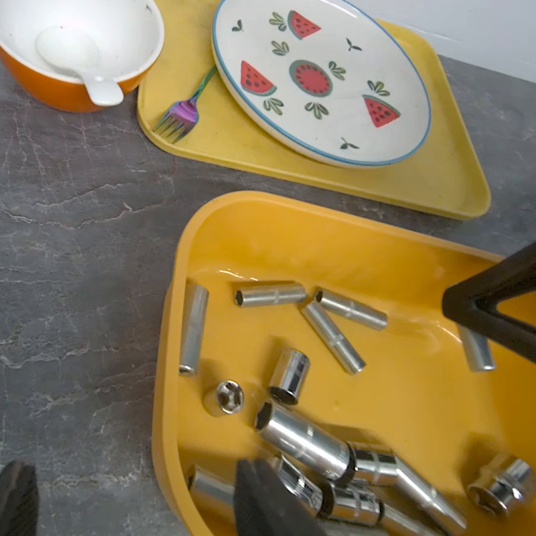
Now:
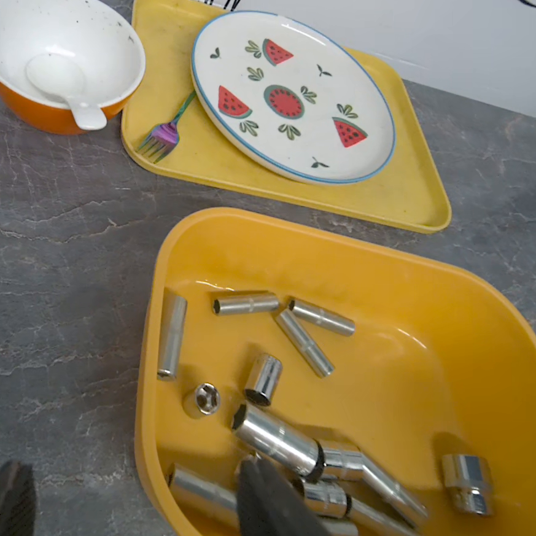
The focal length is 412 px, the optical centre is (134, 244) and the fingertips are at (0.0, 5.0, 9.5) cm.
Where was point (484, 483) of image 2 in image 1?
[529, 490]
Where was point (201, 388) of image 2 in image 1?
[223, 386]
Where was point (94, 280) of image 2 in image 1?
[108, 269]
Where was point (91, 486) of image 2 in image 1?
[105, 487]
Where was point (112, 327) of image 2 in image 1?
[128, 318]
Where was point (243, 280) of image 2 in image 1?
[268, 269]
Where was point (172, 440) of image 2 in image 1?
[193, 440]
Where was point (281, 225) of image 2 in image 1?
[308, 210]
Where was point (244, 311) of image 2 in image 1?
[268, 303]
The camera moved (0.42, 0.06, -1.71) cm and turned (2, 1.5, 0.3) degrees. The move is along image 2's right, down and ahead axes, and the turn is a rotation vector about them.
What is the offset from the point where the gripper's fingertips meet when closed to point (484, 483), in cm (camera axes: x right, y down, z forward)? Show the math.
Same point in image 1: (529, 490)
Lens distortion: small
With the camera's turn undone = (529, 490) rotated by (-2, -1.5, -0.3) degrees = (518, 501)
Shift in x = 518 − 484 = 34 px
Pixels from centre = 518 − 134 = 384 px
Depth = (focal length × move right − pixels from centre × move ahead) / shift = (412 × 0.42 − 384 × (-1.71)) / 34 = (173.04 − (-656.64)) / 34 = 829.68 / 34 = 24.4 cm
Right of the camera ≈ 20.8 cm
Down from the camera ≈ 13.3 cm
Offset = (right, down, depth) − fingertips = (20.8, 13.3, 24.4) − (0.0, 5.0, 9.5) = (20.8, 8.3, 14.9) cm
Is that point where the fingertips would close? no
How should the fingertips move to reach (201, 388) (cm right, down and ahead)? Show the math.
Same point in image 1: (223, 386)
Lens distortion: small
With the camera's turn undone = (223, 386) rotated by (-2, -1.5, -0.3) degrees = (214, 401)
Shift in x = 214 − 201 = 13 px
Pixels from centre = 214 − 134 = 80 px
Depth = (focal length × move right − pixels from centre × move ahead) / shift = (412 × 0.42 − 80 × (-1.71)) / 13 = (173.04 − (-136.8)) / 13 = 309.84 / 13 = 23.8 cm
Right of the camera ≈ 3.8 cm
Down from the camera ≈ 7.8 cm
Offset = (right, down, depth) − fingertips = (3.8, 7.8, 23.8) − (0.0, 5.0, 9.5) = (3.8, 2.8, 14.3) cm
Is that point where the fingertips would close? no
